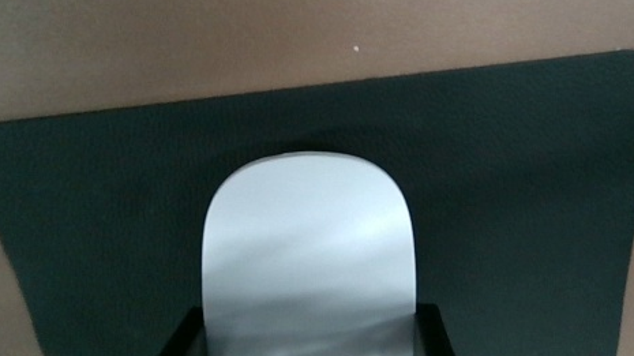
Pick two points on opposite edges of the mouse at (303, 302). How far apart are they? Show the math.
True size ≈ 6.0 cm
Edge pixels: (202, 302), (415, 302)
Size in pixels = 415 − 202 = 213 px
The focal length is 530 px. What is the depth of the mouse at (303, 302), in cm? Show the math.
Depth = focal length × true size / size in pixels = 530 × 6.0 / 213 = 14.9 cm
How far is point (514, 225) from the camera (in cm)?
18.0
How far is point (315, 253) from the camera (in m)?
0.145
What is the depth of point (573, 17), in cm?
15.5
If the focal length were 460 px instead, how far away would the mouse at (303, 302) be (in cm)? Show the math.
Depth = focal length × true size / size in pixels = 460 × 6.0 / 213 = 13.0 cm
